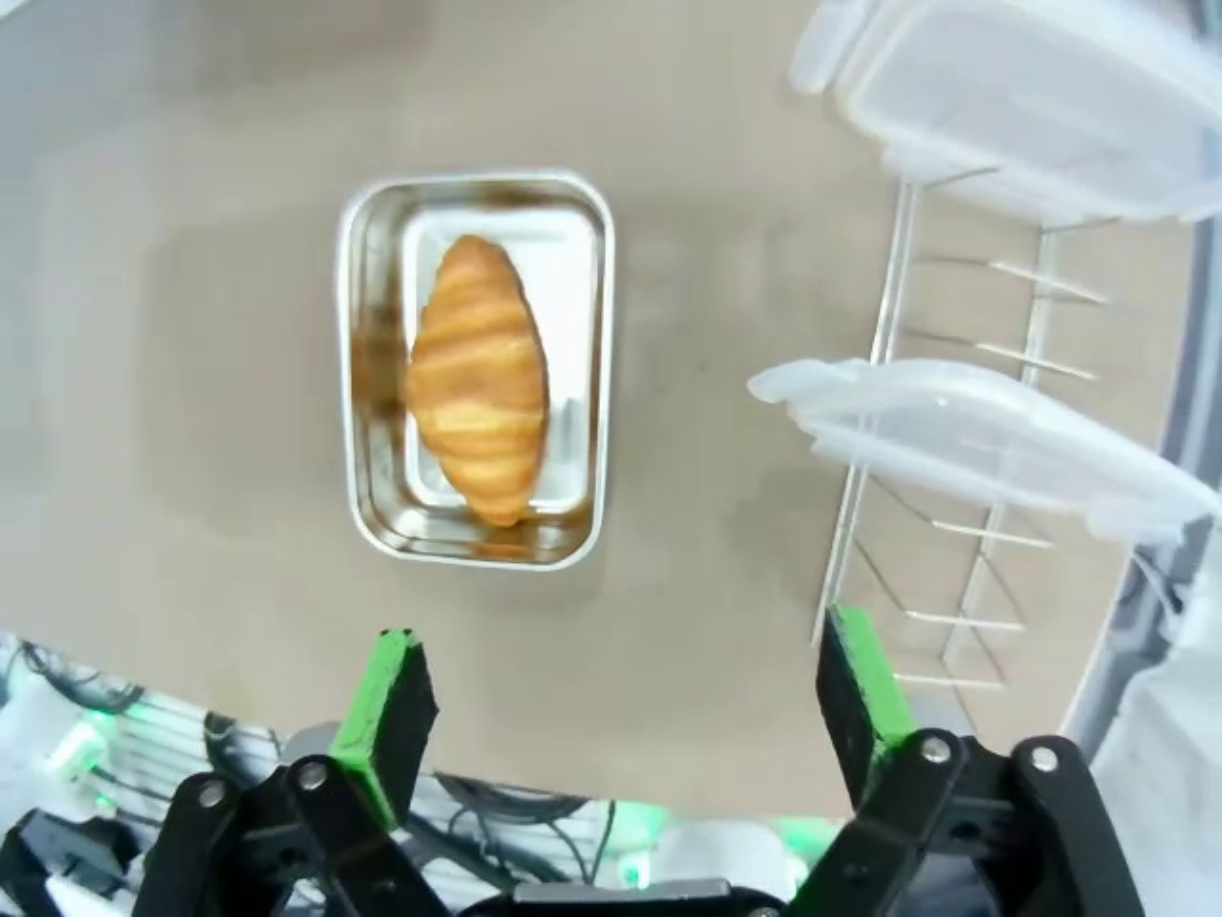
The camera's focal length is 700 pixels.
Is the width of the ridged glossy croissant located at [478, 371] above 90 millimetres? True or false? False
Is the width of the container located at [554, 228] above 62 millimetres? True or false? True
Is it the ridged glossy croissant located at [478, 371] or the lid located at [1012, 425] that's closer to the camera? The lid
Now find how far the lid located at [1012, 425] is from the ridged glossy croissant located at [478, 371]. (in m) Roughly 0.228 metres
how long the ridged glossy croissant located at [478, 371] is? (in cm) Roughly 14.0 centimetres
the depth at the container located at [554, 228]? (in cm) Roughly 34.2 centimetres
